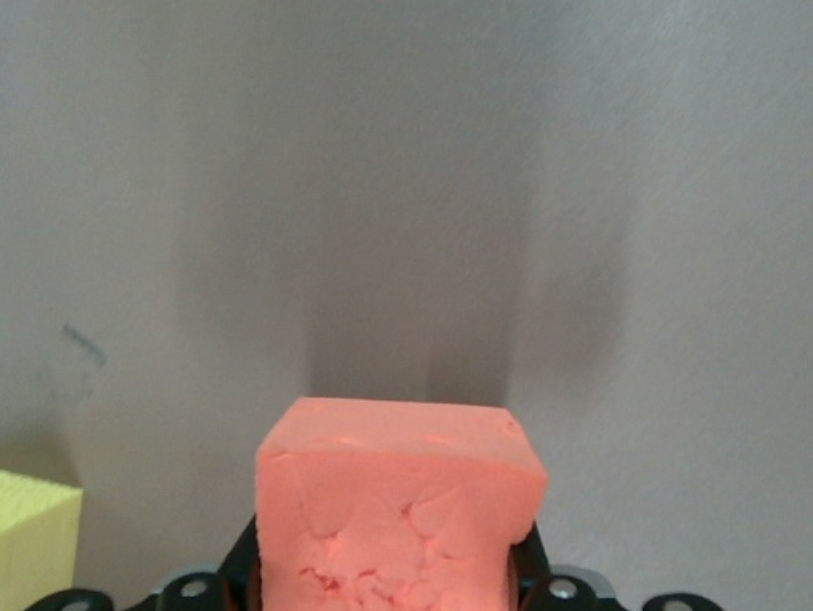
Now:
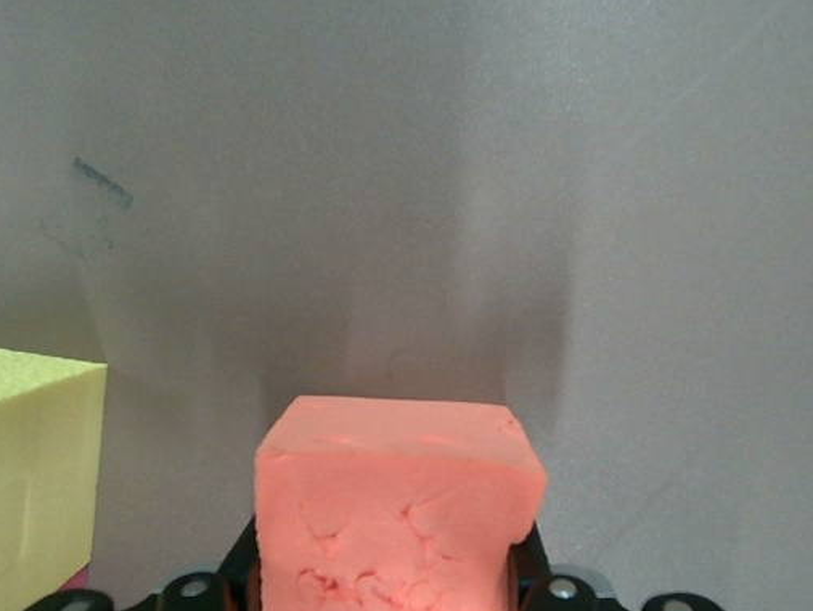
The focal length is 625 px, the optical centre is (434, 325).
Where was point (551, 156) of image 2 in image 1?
[448, 340]
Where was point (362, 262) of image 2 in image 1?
hidden
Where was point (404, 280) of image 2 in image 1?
hidden
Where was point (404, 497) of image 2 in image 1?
moved
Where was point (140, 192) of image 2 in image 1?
[112, 353]
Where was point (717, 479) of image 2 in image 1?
out of view
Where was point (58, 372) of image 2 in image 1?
[37, 504]
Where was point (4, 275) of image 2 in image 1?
[8, 414]
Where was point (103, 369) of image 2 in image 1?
[79, 495]
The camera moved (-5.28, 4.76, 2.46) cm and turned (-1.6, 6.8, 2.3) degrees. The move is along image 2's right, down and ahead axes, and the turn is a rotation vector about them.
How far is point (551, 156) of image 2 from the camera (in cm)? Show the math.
Same point in image 1: (448, 340)
Lens distortion: small
Without the rotation = (448, 340) rotated by (1.6, -6.8, -2.3) degrees = (374, 323)
Disparity in x = 374 - 551 = -177 px
Pixels from centre = 374 - 434 = -60 px
Depth = (focal length * move right - pixels from centre * move ahead) / disparity = (625 * (-5.28) - (-60) * 2.46) / (-177) = (-3300 - (-147.6)) / (-177) = -3152.4 / (-177) = 17.8 cm
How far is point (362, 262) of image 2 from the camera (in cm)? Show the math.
Same point in image 1: hidden, so can't triangulate
Estimated depth: about 18.0 cm
